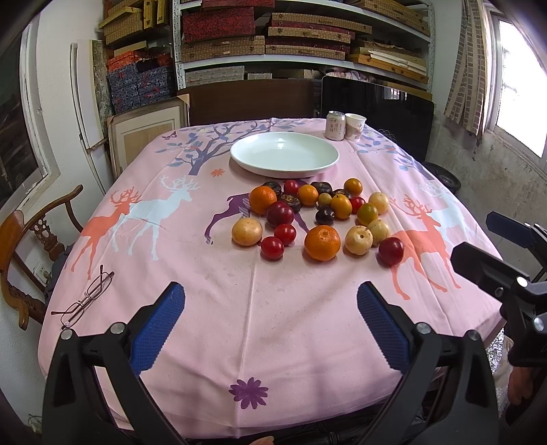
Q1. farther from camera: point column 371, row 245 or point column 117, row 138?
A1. point column 117, row 138

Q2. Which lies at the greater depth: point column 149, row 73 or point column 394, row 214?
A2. point column 149, row 73

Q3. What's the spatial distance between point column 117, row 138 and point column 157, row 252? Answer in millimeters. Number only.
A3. 1406

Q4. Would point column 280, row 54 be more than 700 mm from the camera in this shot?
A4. Yes.

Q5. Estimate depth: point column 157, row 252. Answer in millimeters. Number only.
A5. 284

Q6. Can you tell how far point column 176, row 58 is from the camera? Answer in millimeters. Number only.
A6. 931

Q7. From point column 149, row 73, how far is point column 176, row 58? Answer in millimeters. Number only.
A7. 262

